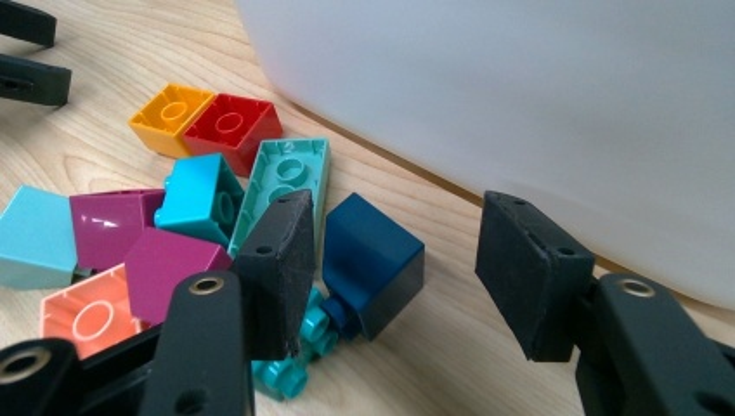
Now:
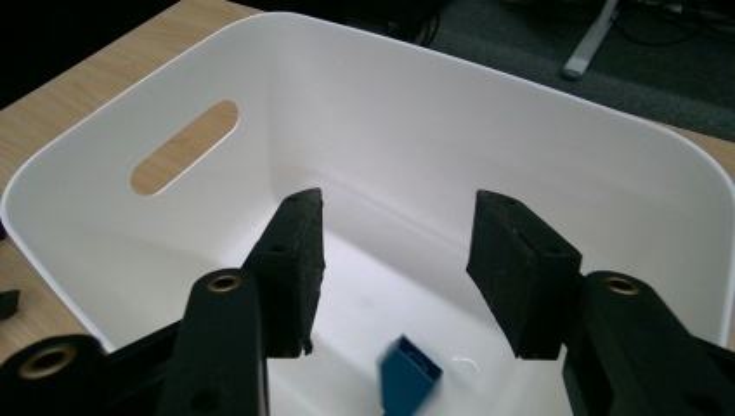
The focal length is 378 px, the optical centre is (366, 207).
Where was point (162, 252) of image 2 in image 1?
out of view
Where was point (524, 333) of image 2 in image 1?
on the gripper
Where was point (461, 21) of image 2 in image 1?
out of view
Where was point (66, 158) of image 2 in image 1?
out of view
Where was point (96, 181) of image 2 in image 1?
out of view
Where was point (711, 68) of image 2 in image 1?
out of view
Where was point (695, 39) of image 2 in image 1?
out of view
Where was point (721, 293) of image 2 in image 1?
out of view
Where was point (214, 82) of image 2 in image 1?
out of view
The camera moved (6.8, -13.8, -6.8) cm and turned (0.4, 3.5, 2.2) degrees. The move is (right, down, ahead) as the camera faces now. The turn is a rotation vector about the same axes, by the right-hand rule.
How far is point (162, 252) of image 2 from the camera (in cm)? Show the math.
In image 1: out of view, so can't triangulate
Estimated depth ≈ 24.8 cm
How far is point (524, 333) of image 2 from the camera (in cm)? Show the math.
In image 1: it moves with the camera, so can't triangulate
Estimated depth ≈ 7.7 cm
